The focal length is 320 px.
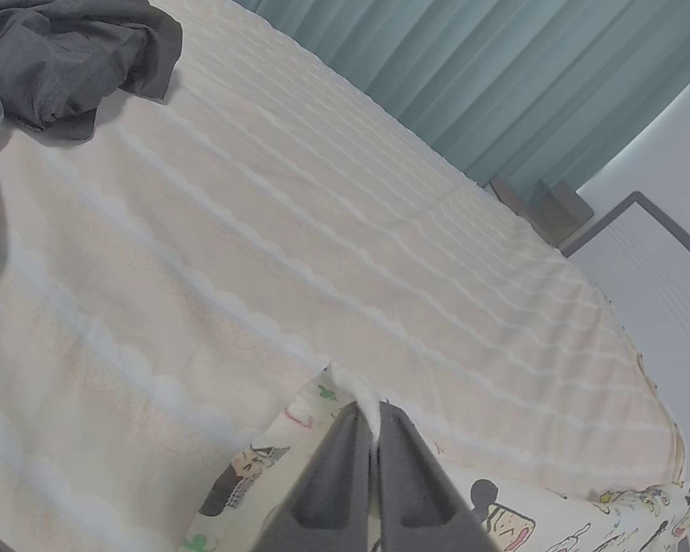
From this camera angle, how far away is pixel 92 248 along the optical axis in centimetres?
18.2

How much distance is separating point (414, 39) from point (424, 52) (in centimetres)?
6.8

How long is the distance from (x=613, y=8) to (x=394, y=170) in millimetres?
1314

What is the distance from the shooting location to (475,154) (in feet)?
4.27

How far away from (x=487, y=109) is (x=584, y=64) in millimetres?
497

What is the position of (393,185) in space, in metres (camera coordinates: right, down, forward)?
(0.088, -0.166, 0.556)

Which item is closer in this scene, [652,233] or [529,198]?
[652,233]

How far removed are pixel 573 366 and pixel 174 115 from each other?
70.6 centimetres

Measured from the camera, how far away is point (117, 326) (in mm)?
168

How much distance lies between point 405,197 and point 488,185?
108.1 centimetres

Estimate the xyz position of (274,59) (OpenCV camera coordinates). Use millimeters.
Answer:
(-174, -498, 627)

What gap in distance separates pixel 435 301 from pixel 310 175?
0.761 ft

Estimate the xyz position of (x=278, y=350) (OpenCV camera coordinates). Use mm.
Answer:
(-48, 54, 226)

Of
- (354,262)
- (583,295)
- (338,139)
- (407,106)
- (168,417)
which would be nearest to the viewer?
(168,417)

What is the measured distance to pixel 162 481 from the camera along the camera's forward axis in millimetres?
136

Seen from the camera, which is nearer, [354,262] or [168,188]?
[168,188]

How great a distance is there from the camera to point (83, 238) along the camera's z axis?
180 mm

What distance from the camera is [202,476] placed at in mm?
149

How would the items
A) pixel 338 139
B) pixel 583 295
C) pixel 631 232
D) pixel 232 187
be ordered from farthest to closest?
pixel 631 232 → pixel 583 295 → pixel 338 139 → pixel 232 187

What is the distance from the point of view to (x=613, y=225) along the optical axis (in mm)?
993

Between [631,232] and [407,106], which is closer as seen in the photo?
[631,232]

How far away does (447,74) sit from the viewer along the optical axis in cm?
108.6

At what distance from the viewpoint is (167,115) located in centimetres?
30.2
